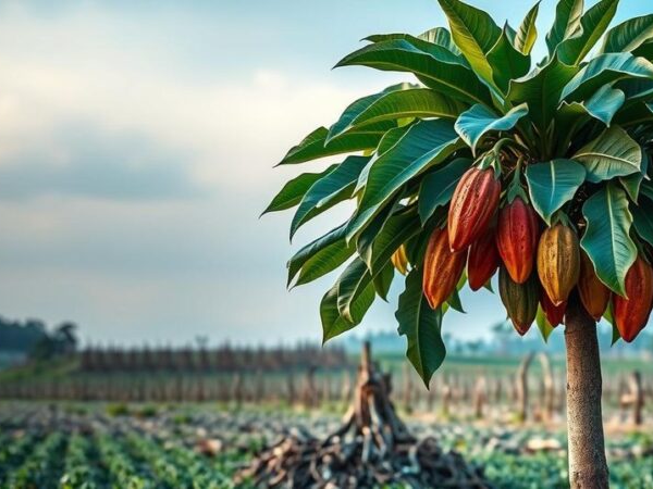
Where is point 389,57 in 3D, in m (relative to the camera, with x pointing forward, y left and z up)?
(3.31, -0.24, 0.72)

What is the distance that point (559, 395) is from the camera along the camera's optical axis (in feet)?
110

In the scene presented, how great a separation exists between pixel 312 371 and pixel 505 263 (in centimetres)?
2835

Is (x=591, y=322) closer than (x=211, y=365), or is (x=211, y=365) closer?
(x=591, y=322)

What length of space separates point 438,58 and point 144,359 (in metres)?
47.3

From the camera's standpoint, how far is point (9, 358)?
71.0 meters

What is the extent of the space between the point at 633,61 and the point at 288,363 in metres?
48.0

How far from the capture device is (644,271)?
321 cm

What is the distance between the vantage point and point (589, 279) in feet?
10.8

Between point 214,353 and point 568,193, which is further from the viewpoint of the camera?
point 214,353

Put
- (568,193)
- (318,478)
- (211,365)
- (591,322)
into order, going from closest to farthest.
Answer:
(568,193) → (591,322) → (318,478) → (211,365)

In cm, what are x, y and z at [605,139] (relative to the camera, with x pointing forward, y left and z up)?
(320, -104, 39)

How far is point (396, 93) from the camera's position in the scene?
11.0ft

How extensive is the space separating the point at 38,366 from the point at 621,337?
176 feet

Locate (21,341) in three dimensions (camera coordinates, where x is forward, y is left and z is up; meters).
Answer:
(75.47, 26.00, -8.31)

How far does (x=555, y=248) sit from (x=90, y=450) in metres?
14.7

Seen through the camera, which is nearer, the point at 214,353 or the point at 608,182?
the point at 608,182

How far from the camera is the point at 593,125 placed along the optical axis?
11.1 feet

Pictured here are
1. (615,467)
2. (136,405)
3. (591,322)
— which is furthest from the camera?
(136,405)

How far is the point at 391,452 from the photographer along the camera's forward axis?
31.6 ft

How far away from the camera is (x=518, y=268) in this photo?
3.19 meters

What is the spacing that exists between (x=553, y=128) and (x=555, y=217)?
38 cm

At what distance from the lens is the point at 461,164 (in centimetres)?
341
